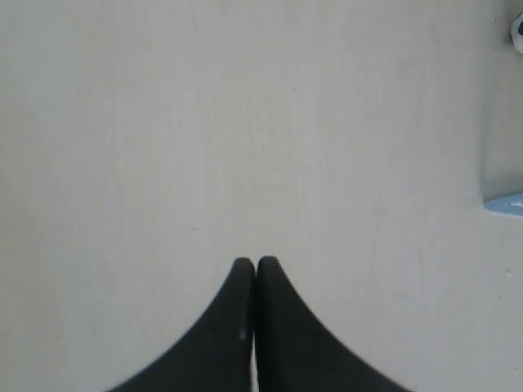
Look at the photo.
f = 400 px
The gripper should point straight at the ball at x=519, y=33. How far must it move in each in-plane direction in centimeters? 19.9 cm to the right, 6.8 cm up
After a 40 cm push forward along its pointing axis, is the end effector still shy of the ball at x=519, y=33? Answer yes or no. no
